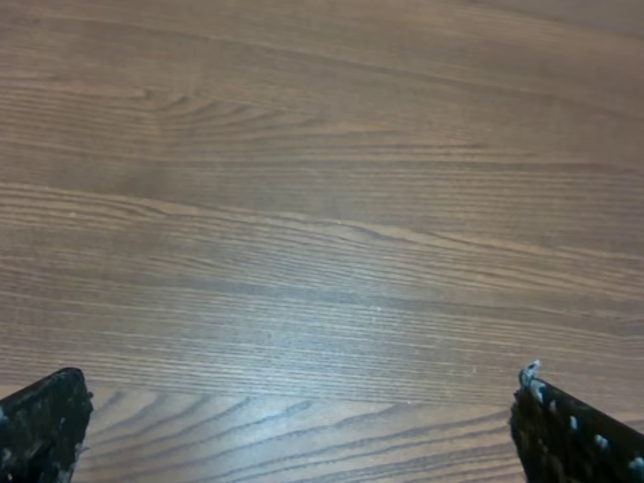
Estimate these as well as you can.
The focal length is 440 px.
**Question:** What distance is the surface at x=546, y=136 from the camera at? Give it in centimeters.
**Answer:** 52.8

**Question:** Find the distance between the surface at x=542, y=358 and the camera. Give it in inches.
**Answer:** 15.8

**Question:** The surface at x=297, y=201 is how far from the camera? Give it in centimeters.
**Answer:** 40.9

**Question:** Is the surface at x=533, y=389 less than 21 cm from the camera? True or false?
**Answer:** True

